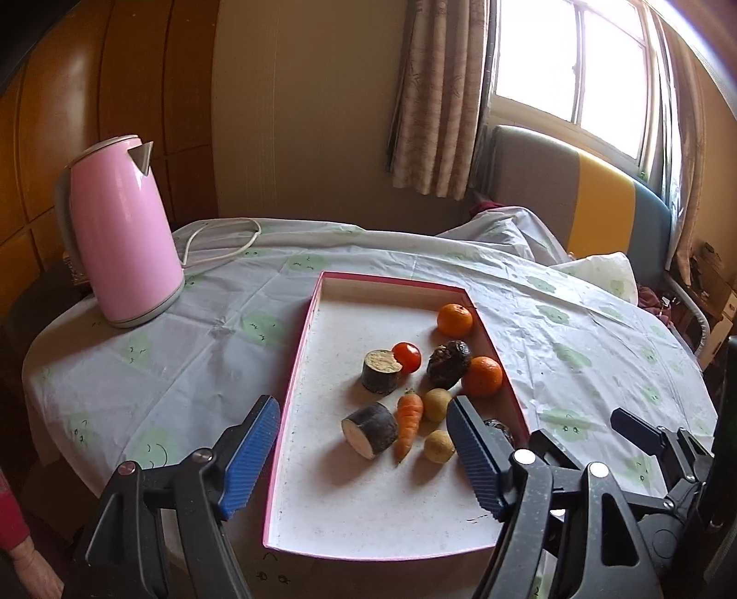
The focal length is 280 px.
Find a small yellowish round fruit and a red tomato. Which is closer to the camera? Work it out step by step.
Small yellowish round fruit: at (436, 400), depth ≈ 21.8 cm
Red tomato: at (405, 352), depth ≈ 25.6 cm
Comparison: 21.8 < 25.6
Closer to the camera: small yellowish round fruit
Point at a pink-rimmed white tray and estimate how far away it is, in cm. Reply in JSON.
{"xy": [334, 504], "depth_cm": 16.3}
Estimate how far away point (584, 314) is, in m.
0.388
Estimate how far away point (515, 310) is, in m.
0.379
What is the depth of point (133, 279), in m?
0.265
